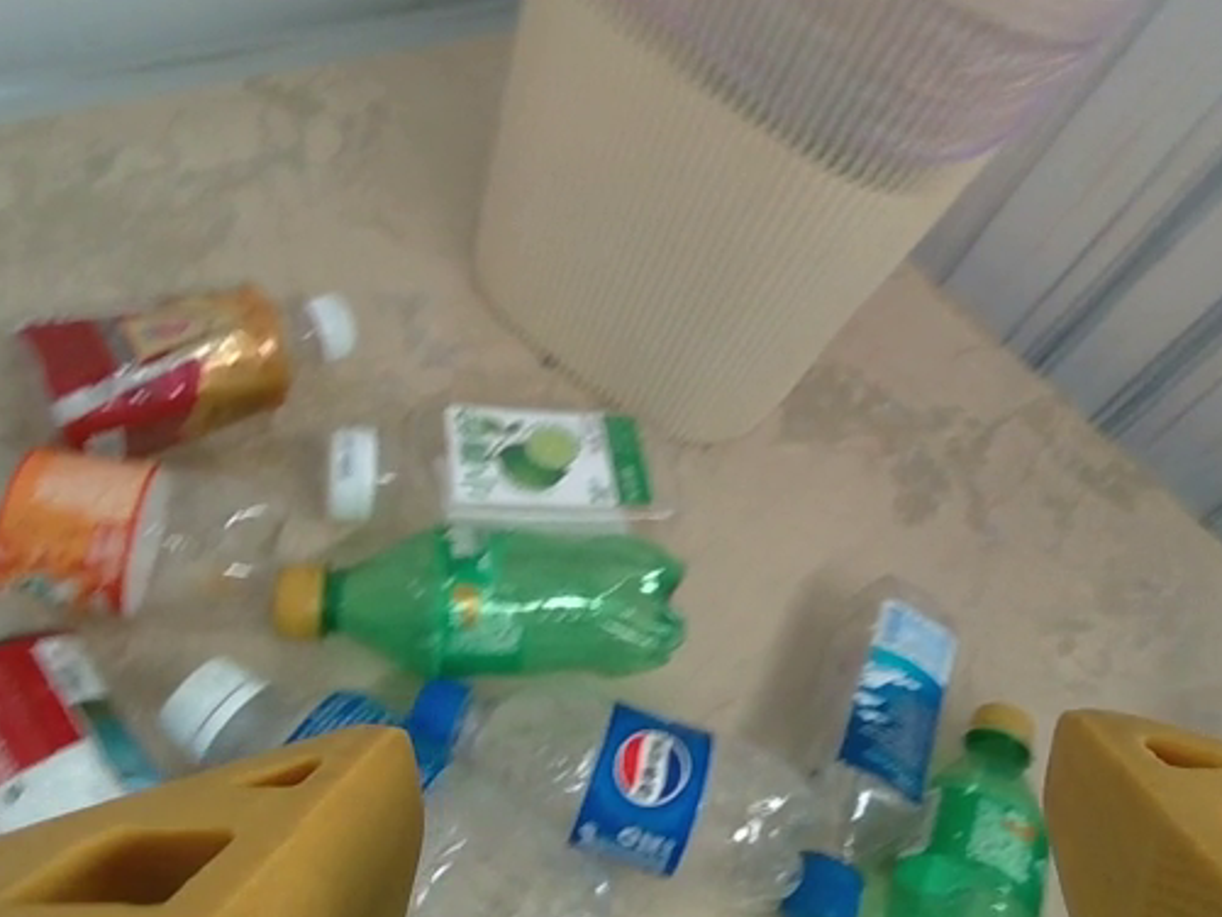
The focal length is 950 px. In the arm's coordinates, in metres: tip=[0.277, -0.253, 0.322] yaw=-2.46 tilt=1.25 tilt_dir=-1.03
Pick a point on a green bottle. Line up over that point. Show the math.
Green bottle: pixel (459, 601)
Spot straight below the gripper: below the image
Gap right in the image ≈ -0.009 m
Gap up in the image ≈ 0.159 m
Image right, in the arm's axes = (cos(yaw), sin(yaw)) = (cos(-2.46), sin(-2.46)) = (-0.777, -0.630)
Image up, in the arm's axes = (-sin(yaw), cos(yaw)) = (0.630, -0.777)
Move = gap right · image right + gap up · image up = -0.009 · (-0.777, -0.630) + 0.159 · (0.630, -0.777) = (0.107, -0.118) m
Target = tip + move = (0.277, -0.253) + (0.107, -0.118) = (0.384, -0.371) m
Length of the move = √(0.107² + (-0.118)²) = 0.159 m
Lined up already (within 0.02 m)? 0.159 ≥ 0.02, so no
